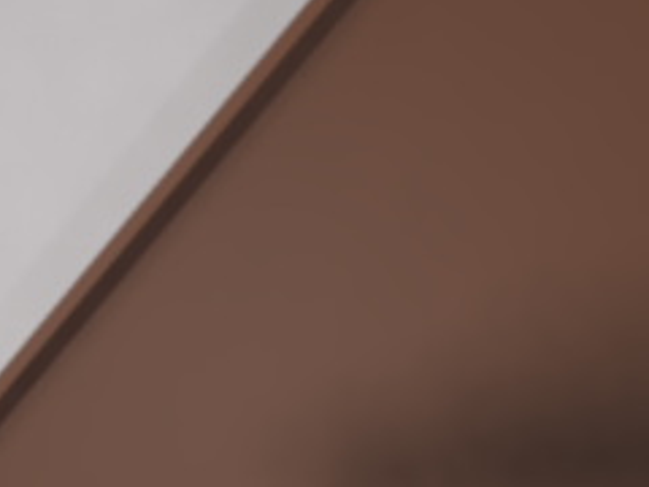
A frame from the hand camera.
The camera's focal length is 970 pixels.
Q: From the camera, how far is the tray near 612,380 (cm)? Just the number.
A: 18.5
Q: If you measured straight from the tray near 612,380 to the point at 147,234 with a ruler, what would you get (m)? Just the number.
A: 0.095
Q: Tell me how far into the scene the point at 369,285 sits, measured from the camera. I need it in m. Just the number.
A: 0.194
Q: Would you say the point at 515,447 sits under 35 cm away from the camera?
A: yes
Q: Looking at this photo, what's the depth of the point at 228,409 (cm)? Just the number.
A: 20.1
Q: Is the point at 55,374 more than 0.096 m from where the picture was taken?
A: yes
